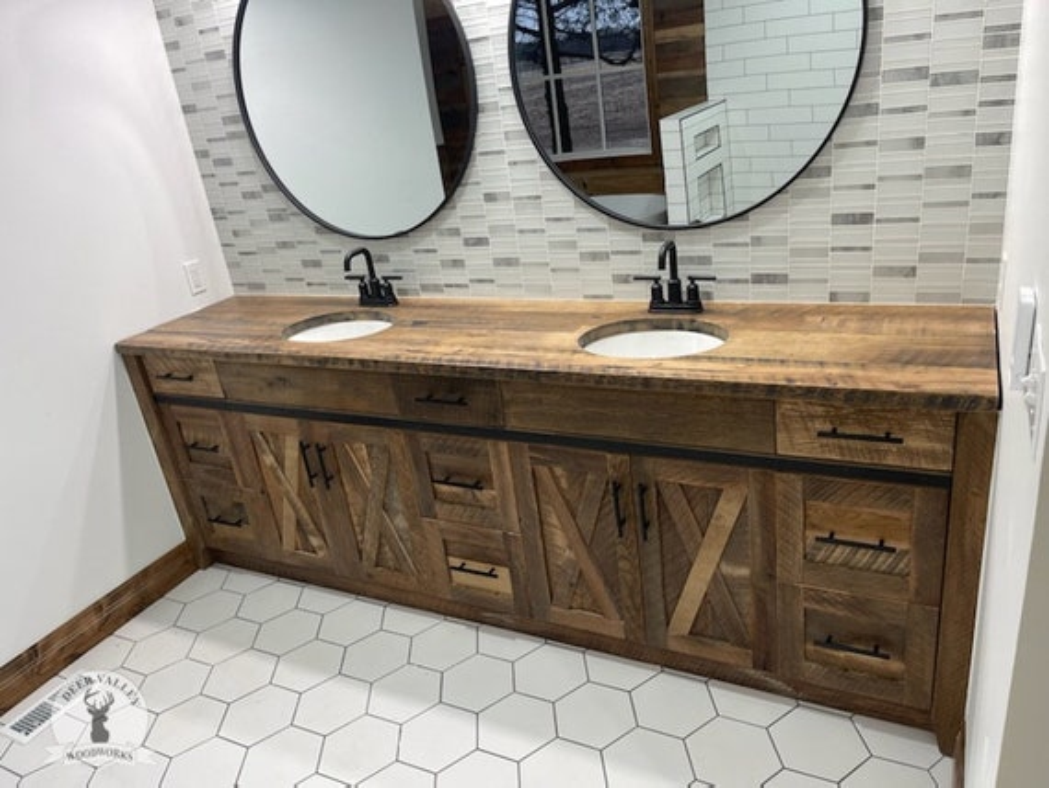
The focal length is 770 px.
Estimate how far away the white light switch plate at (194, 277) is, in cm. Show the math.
Endpoints: (190, 259), (200, 294)
True size ≈ 11.8 cm
Apparent size = √((200 − 190)² + (294 − 259)²) = 36 px
Distance = focal length × true size / apparent size = 770 × 11.8 / 36 = 252.4 cm
